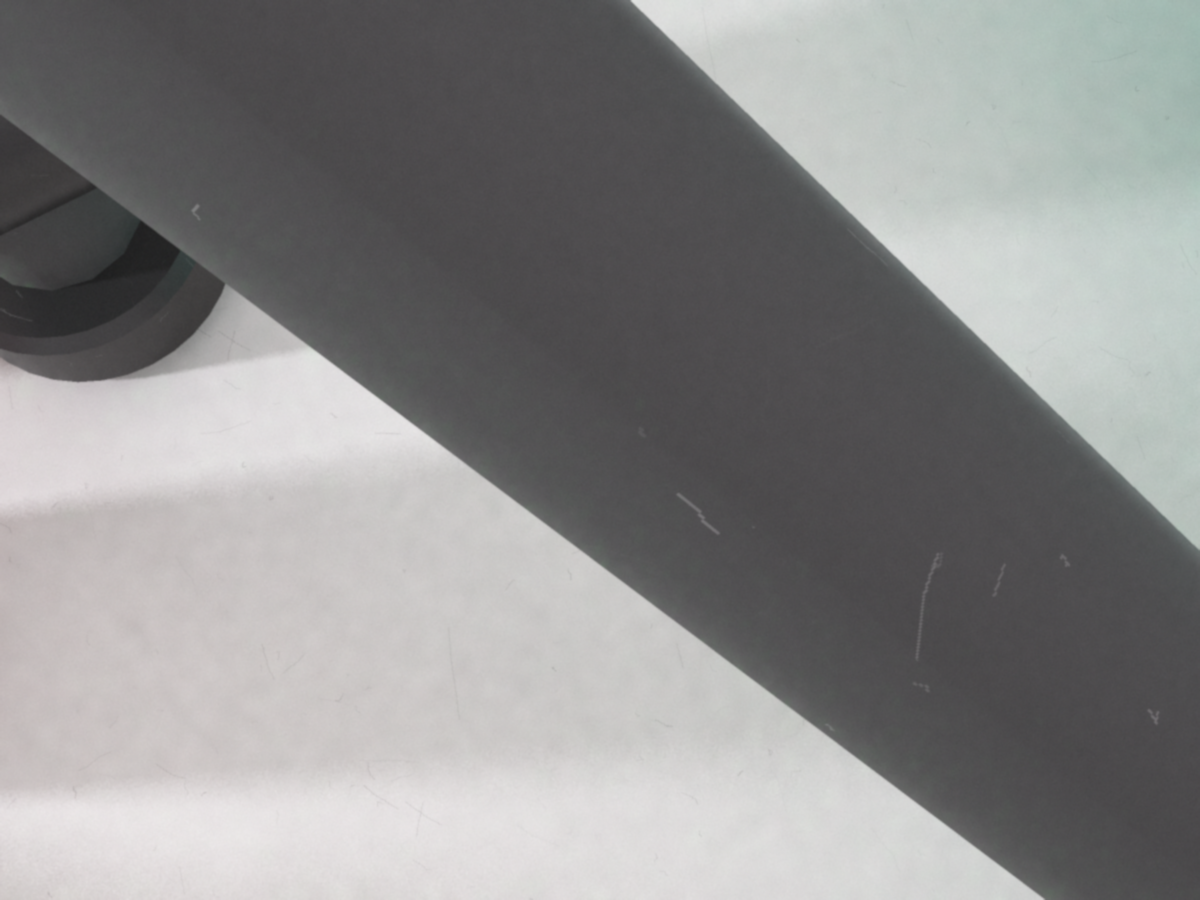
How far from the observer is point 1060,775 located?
0.527ft

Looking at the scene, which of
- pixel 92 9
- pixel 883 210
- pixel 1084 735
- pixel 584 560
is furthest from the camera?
pixel 883 210

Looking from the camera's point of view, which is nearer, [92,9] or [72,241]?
[92,9]

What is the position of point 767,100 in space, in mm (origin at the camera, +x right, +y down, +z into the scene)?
(55, -114, 435)

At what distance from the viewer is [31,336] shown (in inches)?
14.91

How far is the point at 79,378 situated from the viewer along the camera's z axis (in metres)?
0.404

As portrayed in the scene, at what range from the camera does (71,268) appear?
0.373 m

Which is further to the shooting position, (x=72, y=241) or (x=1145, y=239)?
(x=1145, y=239)

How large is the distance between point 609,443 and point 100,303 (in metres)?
0.286

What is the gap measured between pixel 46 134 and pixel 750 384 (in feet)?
0.240

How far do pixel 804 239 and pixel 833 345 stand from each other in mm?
12

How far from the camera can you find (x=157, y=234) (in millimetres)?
386

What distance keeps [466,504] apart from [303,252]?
0.912 ft

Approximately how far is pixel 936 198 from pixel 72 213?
0.851 ft

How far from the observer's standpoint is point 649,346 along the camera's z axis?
133 millimetres

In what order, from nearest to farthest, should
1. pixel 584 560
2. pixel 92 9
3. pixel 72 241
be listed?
pixel 92 9 < pixel 72 241 < pixel 584 560

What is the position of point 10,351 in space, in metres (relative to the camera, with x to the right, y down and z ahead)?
(-0.169, -0.028, 0.382)

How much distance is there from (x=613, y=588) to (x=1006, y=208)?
0.577ft

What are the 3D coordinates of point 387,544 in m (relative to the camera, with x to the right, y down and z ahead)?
(-0.064, 0.028, 0.400)

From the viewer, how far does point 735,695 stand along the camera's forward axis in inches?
15.36

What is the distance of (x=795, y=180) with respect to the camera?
14.5cm

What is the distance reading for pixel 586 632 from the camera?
15.53 inches
